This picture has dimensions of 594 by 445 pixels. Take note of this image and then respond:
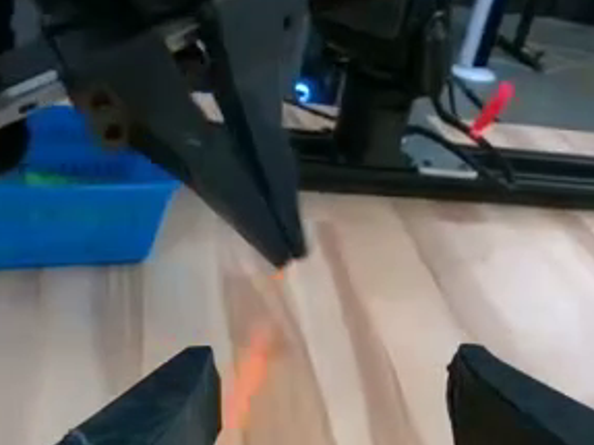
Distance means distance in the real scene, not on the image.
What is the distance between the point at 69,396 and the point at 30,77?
6.29 inches

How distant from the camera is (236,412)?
30.9cm

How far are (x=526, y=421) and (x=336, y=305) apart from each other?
320mm

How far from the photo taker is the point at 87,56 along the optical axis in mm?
188

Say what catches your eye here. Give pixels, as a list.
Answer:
- orange rubber band (245, 383)

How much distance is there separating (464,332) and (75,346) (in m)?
0.22

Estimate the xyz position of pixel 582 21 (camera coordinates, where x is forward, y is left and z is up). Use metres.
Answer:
(4.707, -1.938, 1.357)

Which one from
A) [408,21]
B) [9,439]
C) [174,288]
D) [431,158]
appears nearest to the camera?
[9,439]

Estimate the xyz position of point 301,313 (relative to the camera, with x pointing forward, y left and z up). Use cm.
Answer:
(38.4, -0.2, -5.2)

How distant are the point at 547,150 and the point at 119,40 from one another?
22.39 inches

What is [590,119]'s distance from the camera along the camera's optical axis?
11.234 ft

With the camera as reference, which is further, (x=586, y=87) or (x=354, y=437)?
(x=586, y=87)

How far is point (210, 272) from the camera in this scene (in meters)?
0.41

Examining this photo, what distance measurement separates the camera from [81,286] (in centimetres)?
37.1

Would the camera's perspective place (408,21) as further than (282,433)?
Yes

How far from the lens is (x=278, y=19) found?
0.652ft

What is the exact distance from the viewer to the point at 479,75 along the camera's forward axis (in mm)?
3644

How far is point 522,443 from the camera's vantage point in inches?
3.14
